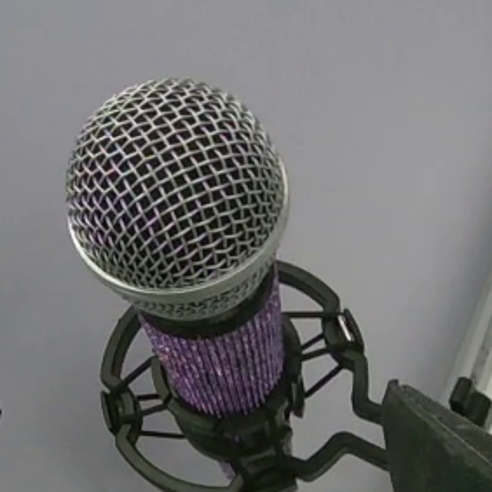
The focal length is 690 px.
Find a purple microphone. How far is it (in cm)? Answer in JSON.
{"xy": [175, 177], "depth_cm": 14.1}
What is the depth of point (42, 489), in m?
0.295
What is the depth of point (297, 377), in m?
0.238
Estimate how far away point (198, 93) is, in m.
0.148
